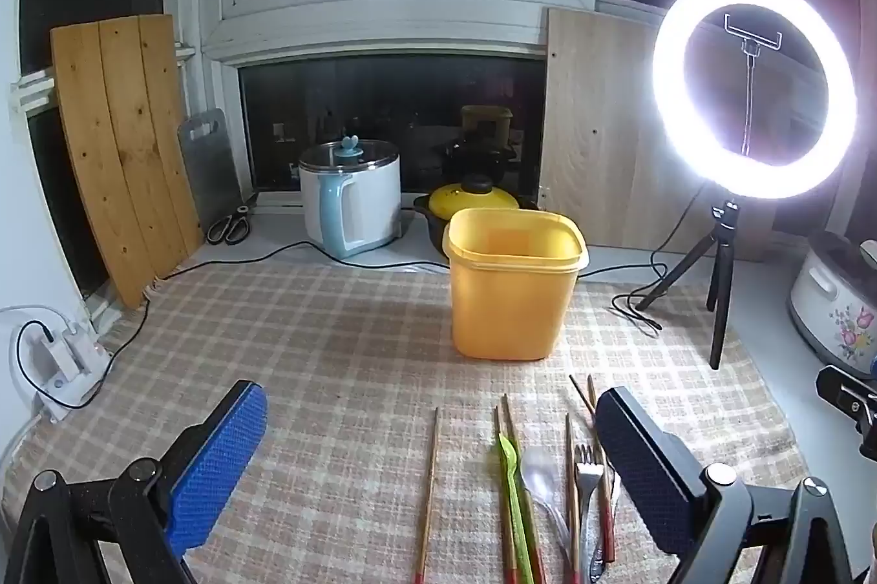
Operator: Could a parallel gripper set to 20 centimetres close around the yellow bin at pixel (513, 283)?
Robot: yes
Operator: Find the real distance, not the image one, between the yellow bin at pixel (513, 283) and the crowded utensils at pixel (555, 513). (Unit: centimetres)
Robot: around 21.5 centimetres
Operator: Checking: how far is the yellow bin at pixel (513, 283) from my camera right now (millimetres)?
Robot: around 372 millimetres
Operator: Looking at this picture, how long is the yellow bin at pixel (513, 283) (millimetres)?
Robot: around 174 millimetres
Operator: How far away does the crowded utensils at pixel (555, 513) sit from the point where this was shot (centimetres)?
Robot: around 27.9 centimetres
